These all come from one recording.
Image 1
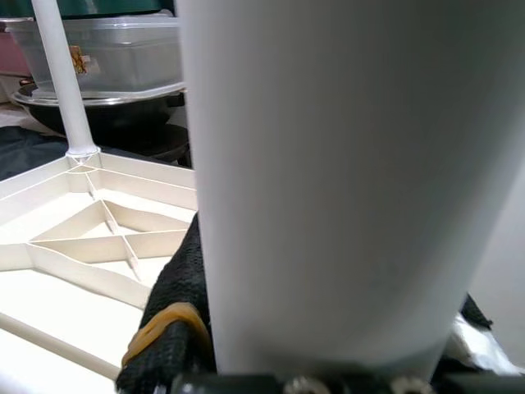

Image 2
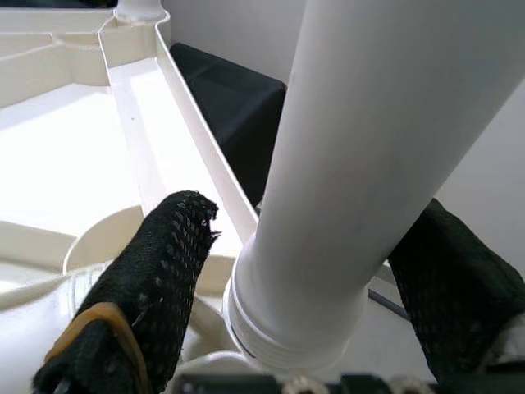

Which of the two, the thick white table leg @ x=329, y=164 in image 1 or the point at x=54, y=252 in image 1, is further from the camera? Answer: The point at x=54, y=252 in image 1.
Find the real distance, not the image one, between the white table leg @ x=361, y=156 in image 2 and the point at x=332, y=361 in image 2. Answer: 66mm.
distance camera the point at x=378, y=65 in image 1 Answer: 43mm.
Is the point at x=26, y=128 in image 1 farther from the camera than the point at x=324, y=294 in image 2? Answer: Yes.
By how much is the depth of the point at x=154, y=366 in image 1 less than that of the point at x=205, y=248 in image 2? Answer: 26mm.
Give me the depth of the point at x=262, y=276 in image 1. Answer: 62mm.
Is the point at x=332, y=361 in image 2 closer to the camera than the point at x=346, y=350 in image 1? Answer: No.
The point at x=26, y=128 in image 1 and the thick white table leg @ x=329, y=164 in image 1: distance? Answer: 613mm.
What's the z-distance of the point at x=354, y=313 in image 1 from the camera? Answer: 60mm.
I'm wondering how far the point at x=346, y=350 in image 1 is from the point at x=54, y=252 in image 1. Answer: 228mm.
